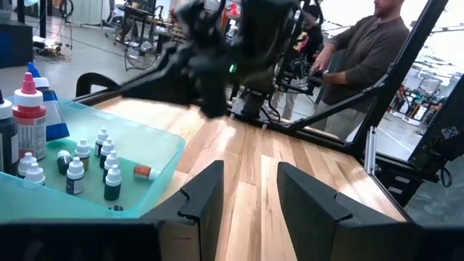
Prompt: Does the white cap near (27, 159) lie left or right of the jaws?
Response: Left.

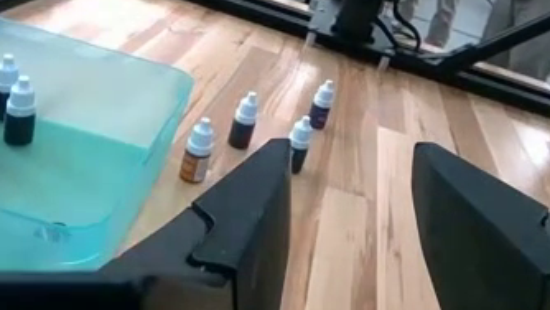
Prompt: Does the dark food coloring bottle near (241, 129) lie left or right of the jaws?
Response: Left.

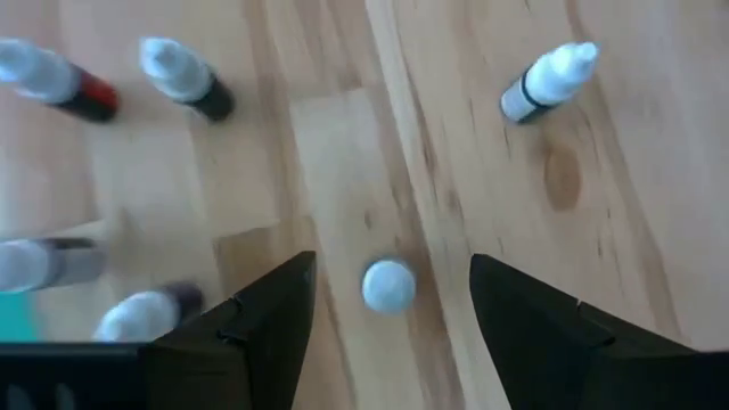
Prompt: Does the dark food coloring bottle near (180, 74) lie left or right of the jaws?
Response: Left.

